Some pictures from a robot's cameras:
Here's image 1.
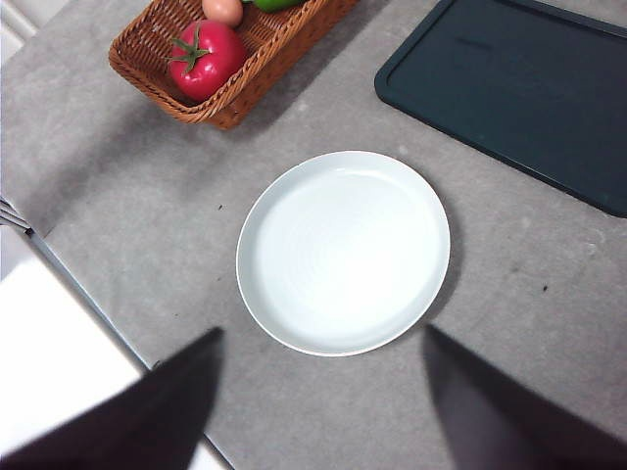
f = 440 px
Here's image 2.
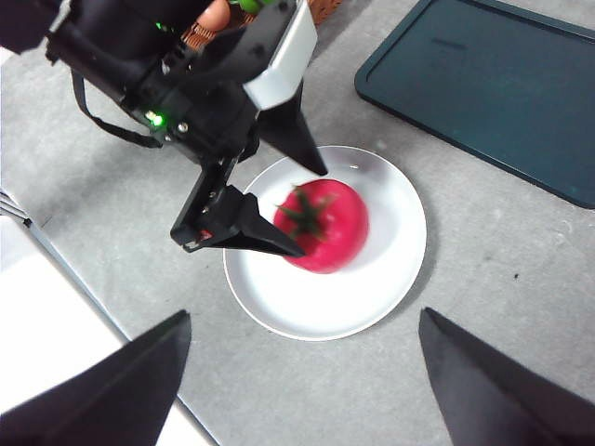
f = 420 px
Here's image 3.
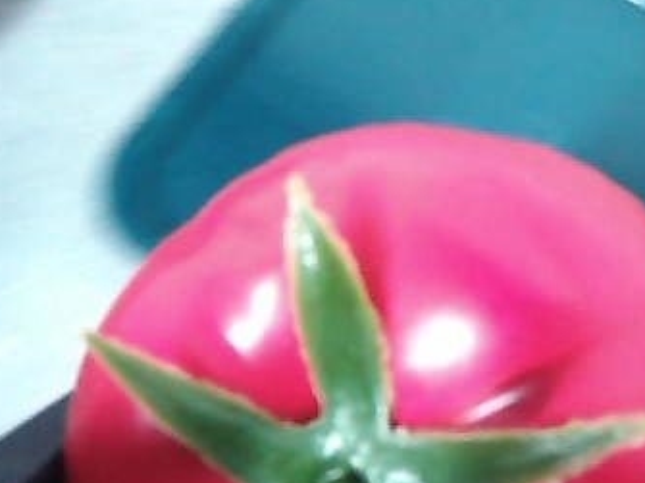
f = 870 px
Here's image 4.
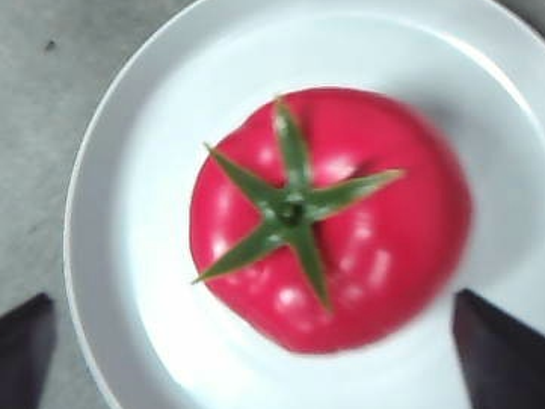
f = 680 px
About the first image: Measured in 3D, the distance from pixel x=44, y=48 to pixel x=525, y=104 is 67 cm.
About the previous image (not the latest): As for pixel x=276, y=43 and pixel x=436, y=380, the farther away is pixel x=276, y=43.
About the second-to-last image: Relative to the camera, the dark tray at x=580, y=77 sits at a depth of 25 cm.
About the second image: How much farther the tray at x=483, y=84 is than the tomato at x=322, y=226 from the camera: 7 cm.
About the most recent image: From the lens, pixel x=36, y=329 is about 11 cm away.
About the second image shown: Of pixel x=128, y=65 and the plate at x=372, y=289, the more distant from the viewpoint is the plate at x=372, y=289.
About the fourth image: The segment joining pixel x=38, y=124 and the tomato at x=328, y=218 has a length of 15 cm.
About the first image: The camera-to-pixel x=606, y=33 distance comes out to 39 cm.
